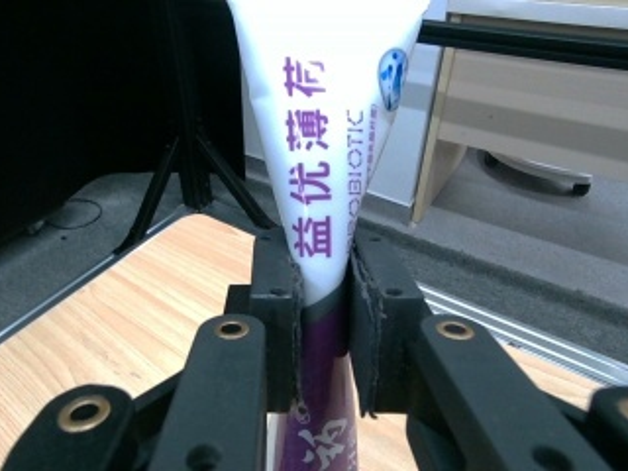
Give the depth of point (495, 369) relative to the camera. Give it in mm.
Point (495, 369) sits about 63 mm away.

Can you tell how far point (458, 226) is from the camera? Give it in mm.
1493 mm.

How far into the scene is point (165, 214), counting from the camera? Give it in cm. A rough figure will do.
154 cm or so.

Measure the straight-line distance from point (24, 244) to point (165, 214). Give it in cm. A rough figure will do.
Roughly 49 cm.

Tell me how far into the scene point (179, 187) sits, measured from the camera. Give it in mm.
1665 mm or so.

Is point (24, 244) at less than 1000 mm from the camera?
No

